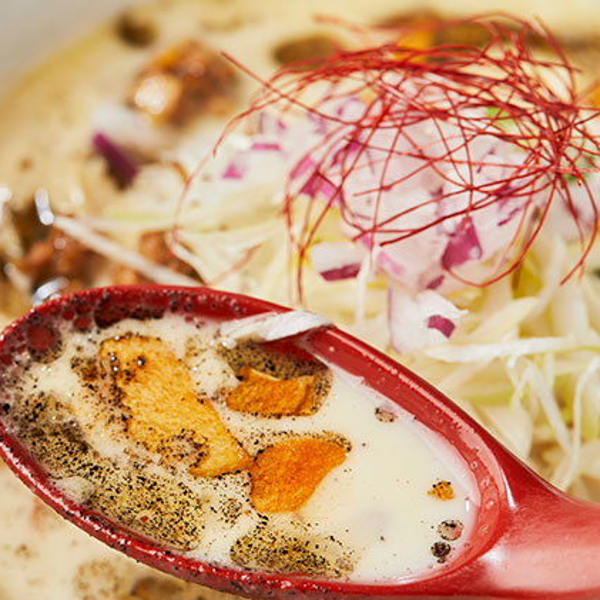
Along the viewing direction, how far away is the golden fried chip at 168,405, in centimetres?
about 20.5 cm
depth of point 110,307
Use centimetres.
about 21.1 cm
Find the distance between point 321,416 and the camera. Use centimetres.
about 20.6 cm
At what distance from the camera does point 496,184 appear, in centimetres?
about 22.5 cm
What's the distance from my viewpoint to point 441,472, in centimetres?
about 20.2 cm
